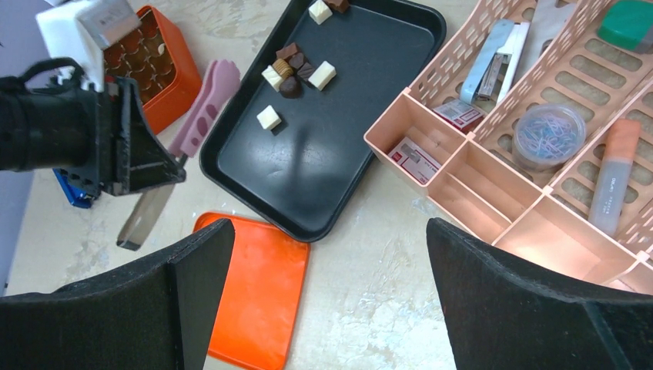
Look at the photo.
Prompt: If this photo were mirrored side-to-side, on which side of centre would the peach organizer seen at column 608, row 262 be: right or left?
Response: left

Prompt: Would the part of the peach organizer seen at column 608, row 262 be in the half of this photo touching the neighbouring image if the neighbour went on the left?
Response: no

